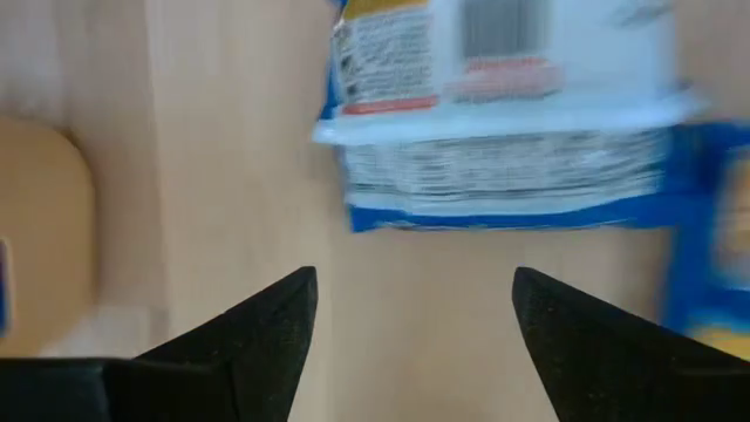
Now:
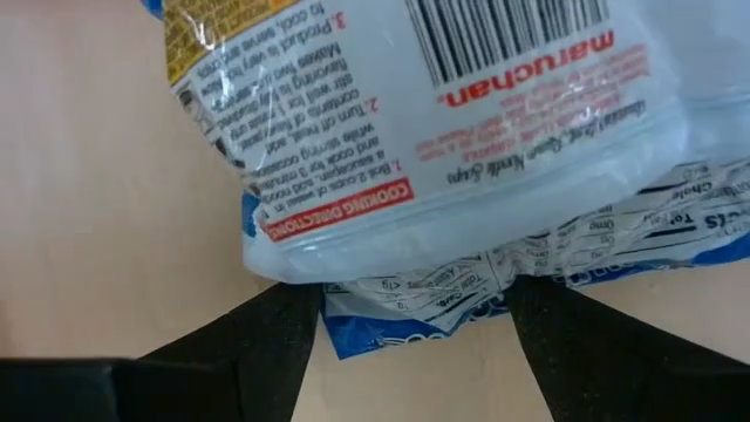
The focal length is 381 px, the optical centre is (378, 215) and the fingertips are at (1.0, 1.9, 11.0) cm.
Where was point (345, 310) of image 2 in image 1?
[361, 204]
